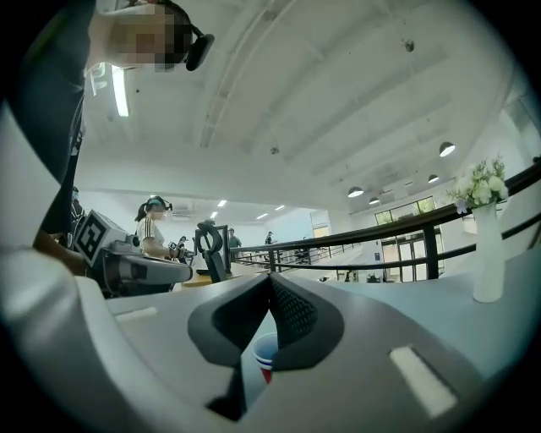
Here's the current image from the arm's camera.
**distance from camera to the point at (x=273, y=167)?**
388 centimeters

**Give me the direct distance from the point at (x=256, y=180) to the point at (x=385, y=236).**
326 centimeters

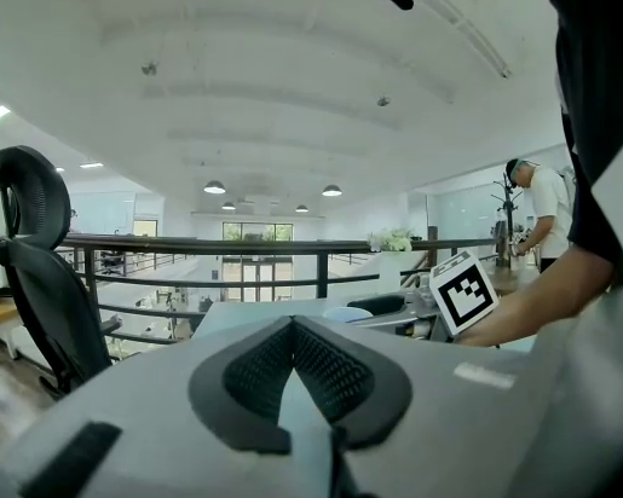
**distance from camera to the point at (x=403, y=324)?**
21 centimeters

**Give me the direct distance from the point at (x=425, y=160) to the point at (x=258, y=129).**
381 centimeters

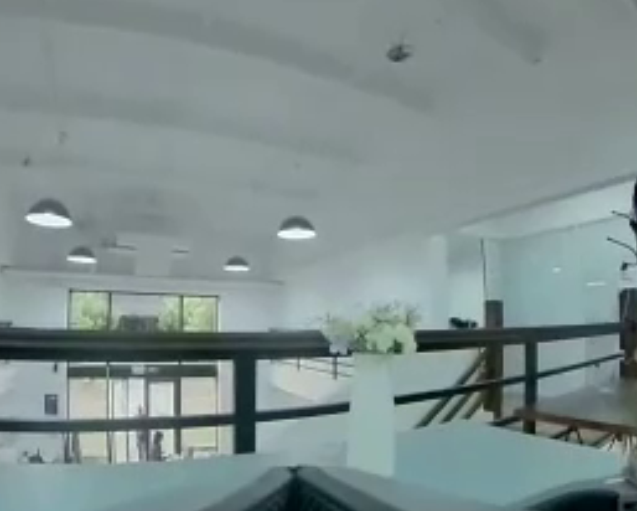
**distance from camera to the point at (x=241, y=68)?**
364 centimeters

**Give me the direct distance from the point at (x=174, y=28) to the point at (x=494, y=271).**
511 centimeters

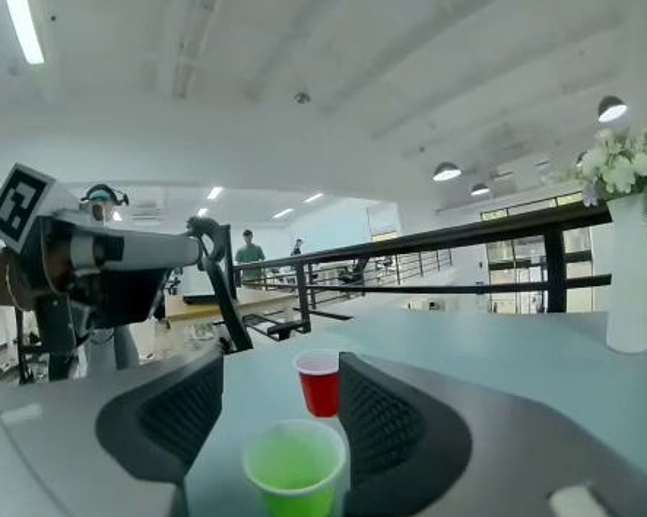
**distance from camera to the point at (x=192, y=86)?**
212 centimeters

**Give me the direct distance from the point at (x=262, y=307) to the point at (x=453, y=168).**
394 centimeters

